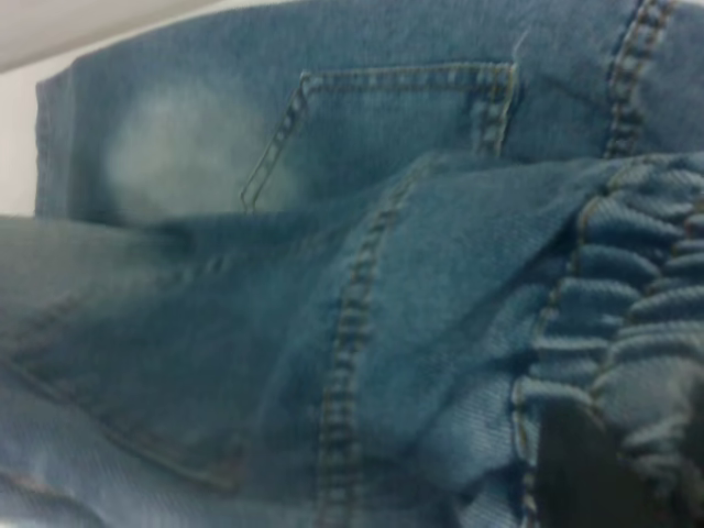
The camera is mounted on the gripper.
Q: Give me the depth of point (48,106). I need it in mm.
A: 501 mm
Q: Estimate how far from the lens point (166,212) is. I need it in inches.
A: 15.8 in
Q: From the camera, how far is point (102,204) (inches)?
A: 17.5 in
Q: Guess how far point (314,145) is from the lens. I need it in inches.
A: 13.0 in
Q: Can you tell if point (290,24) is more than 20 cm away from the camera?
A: Yes
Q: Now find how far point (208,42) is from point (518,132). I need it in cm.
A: 20.4 cm
